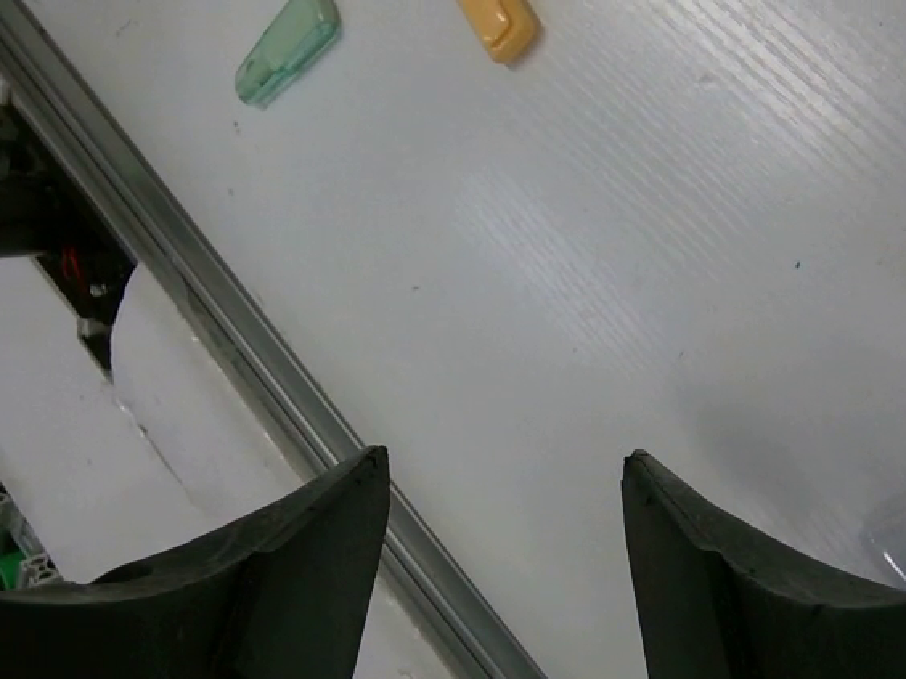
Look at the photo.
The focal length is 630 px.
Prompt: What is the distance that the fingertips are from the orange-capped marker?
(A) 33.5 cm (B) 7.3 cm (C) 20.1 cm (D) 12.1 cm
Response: C

